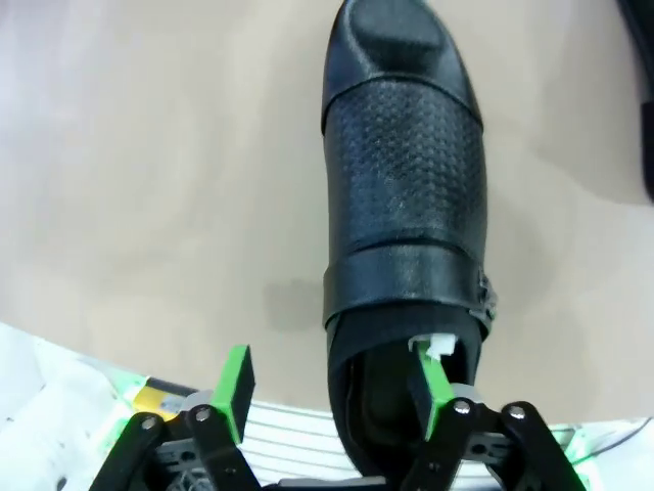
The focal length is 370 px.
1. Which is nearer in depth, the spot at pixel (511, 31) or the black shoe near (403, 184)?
the black shoe near (403, 184)
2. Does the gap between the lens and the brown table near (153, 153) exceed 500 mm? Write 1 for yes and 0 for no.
0
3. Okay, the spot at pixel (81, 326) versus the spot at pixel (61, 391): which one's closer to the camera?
the spot at pixel (81, 326)
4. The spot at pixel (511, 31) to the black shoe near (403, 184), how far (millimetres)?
134 mm
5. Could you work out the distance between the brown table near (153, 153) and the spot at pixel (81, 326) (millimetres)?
174 mm
